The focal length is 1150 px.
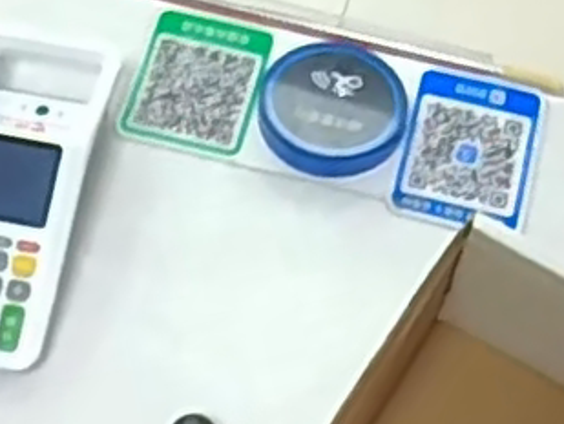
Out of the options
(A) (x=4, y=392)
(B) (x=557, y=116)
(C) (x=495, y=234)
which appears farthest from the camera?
(B) (x=557, y=116)

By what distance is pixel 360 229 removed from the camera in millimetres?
595

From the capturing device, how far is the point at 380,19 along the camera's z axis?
1.473 meters

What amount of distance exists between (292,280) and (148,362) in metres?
0.084

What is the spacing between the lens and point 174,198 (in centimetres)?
59.7

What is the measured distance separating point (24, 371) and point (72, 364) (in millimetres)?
23

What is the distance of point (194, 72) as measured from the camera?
2.036 feet

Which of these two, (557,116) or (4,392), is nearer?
(4,392)

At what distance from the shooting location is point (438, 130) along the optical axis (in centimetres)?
61.0

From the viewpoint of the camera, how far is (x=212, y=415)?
1.827 feet

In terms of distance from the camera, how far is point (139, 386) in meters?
0.561

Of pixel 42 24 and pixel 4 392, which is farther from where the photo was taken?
pixel 42 24

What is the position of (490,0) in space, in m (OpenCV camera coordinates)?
(0.261, -0.264, 1.433)

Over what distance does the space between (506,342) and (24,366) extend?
22.9 cm

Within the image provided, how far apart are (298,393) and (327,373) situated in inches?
0.69

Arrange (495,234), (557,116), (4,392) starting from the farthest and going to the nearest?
(557,116) > (4,392) > (495,234)

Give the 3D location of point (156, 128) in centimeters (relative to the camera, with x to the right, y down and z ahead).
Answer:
(-6.6, -4.4, 60.8)

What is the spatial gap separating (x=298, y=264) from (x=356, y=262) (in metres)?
0.030

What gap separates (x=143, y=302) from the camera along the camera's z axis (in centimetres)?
57.8

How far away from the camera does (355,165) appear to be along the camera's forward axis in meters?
0.600

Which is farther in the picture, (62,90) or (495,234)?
(62,90)

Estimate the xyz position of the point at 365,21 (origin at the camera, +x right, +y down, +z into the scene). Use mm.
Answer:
(108, -245, 1474)

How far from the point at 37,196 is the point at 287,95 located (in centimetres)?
13.9
